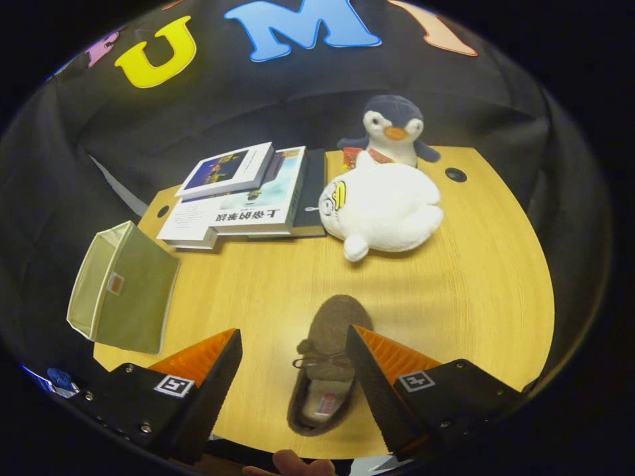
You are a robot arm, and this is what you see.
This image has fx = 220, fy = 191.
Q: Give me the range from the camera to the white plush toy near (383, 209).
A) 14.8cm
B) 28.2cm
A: B) 28.2cm
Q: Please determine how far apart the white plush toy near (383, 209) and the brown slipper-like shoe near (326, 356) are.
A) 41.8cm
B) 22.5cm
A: B) 22.5cm
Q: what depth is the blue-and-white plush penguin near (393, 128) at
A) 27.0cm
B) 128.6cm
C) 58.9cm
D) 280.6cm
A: A) 27.0cm
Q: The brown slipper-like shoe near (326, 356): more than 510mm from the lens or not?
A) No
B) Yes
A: A) No
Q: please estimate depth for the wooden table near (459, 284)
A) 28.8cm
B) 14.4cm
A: A) 28.8cm
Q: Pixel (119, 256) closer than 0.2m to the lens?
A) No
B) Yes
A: A) No
